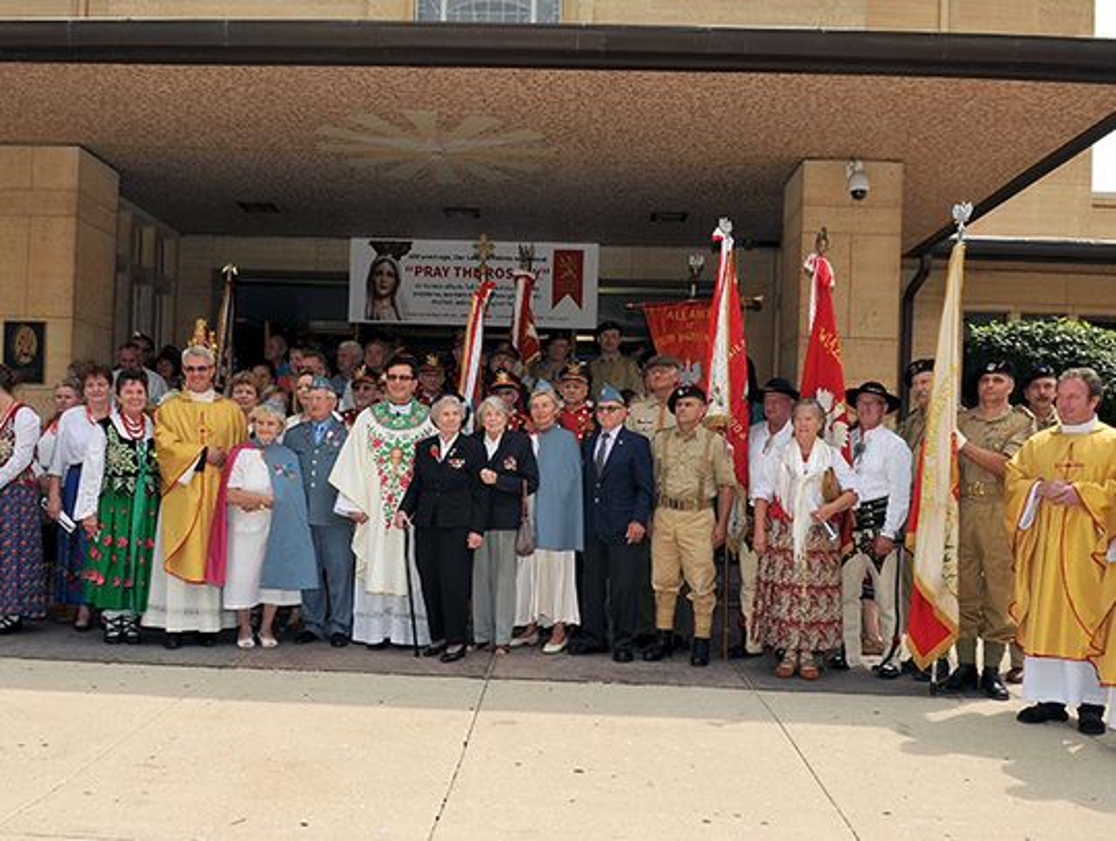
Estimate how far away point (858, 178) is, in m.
9.398
